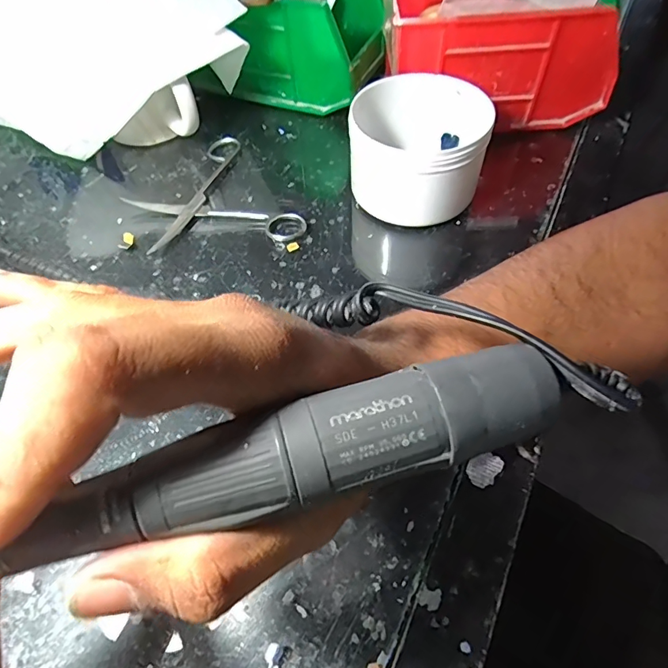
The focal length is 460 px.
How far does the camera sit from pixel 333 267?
1.018 ft

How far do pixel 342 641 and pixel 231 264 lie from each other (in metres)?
0.226

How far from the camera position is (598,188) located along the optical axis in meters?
0.342

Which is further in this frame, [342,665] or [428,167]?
[428,167]

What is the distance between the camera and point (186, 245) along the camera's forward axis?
32.6 centimetres

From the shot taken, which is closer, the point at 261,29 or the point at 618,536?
the point at 261,29

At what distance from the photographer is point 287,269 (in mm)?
312

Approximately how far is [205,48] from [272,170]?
0.094 m

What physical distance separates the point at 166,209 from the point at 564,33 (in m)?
0.309

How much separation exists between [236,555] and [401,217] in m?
0.258

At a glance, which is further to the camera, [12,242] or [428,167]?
[12,242]

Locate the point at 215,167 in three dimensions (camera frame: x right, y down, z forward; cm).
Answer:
(-9.6, -13.5, 37.5)

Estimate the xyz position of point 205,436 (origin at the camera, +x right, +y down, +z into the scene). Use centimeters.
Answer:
(-3.3, 2.6, 12.0)

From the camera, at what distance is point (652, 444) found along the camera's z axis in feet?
3.130

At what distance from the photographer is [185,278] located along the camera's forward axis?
0.311 metres

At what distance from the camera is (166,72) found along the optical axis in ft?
1.105

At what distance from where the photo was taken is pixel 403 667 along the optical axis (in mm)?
187

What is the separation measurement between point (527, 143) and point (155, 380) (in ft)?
1.219

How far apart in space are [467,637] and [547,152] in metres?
0.336

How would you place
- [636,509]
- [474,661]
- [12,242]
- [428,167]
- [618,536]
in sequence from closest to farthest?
[474,661] < [428,167] < [12,242] < [618,536] < [636,509]

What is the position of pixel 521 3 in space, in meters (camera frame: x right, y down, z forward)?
(0.127, -0.224, 0.313)

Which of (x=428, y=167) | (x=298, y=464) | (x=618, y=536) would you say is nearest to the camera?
(x=298, y=464)

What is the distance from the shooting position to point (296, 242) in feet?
1.058
